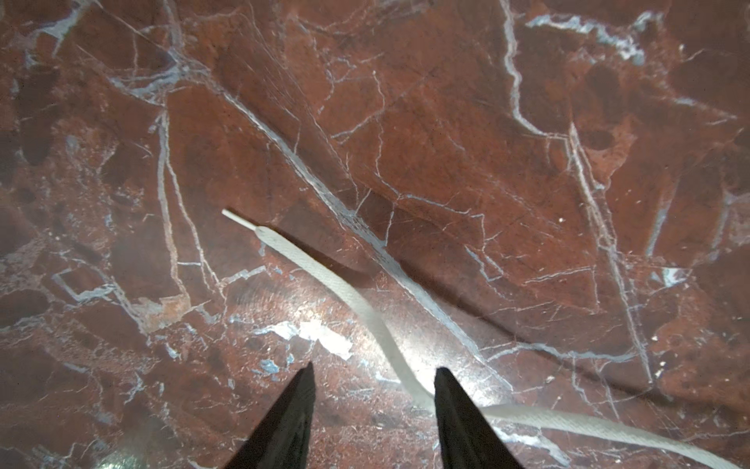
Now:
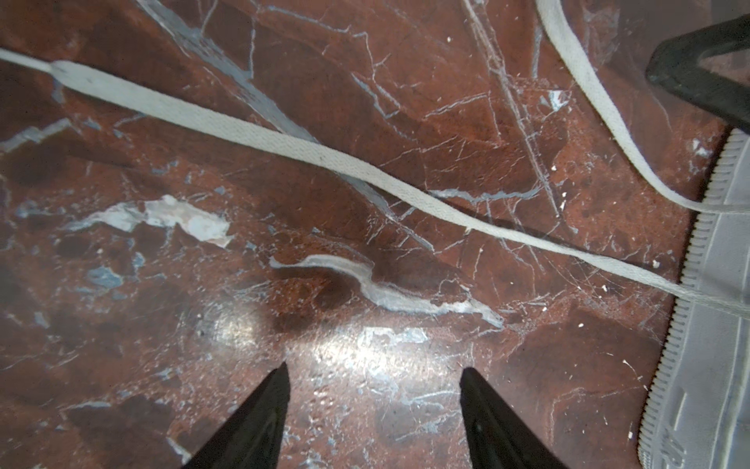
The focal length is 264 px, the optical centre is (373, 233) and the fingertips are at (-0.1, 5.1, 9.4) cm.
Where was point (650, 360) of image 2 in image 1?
out of view
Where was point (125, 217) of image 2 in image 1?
[287, 330]
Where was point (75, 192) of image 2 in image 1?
[261, 311]
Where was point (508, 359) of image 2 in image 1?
out of view
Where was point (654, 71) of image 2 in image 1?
out of view
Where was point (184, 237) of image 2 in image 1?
[321, 349]
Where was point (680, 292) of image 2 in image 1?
out of view
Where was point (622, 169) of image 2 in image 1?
[744, 349]
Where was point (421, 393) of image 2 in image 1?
out of view
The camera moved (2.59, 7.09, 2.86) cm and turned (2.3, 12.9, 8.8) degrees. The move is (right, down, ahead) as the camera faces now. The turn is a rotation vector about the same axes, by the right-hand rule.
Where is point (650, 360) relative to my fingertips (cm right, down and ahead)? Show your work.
Same point in image 1: out of view, so can't triangulate
Depth: about 17.9 cm
Right of the camera: about 18.9 cm
Down from the camera: about 8.1 cm
From the fingertips = (right, down, depth) - fingertips = (18.9, 8.1, 17.9) - (-0.1, 5.1, 9.4) = (19.0, 3.0, 8.5) cm
Would the fingertips close on that exact spot? no
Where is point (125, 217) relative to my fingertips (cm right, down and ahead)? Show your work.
Same point in image 1: (287, 330)
Lens distortion: small
Without the rotation = (287, 330) rotated by (-2.3, -12.9, -8.8) degrees = (232, 371)
Shift in y = 371 - 217 = 154 px
Pixels from centre = 371 - 233 = 138 px
Depth = (focal length * move down - pixels from centre * move ahead) / shift = (264 * 7.09 - 138 * 2.86) / 154 = (1871.76 - 394.68) / 154 = 1477.08 / 154 = 9.6 cm
Right of the camera = (x - centre x) * depth / focal length = (125 - 373) * 9.6 / 264 = -9.0 cm
Down from the camera = (y - centre y) * depth / focal length = (217 - 233) * 9.6 / 264 = -0.6 cm
From the fingertips = (right, down, depth) - fingertips = (-9.0, -0.6, 9.6) - (-0.1, 5.1, 9.4) = (-8.9, -5.7, 0.2) cm
Would the fingertips close on that exact spot? no
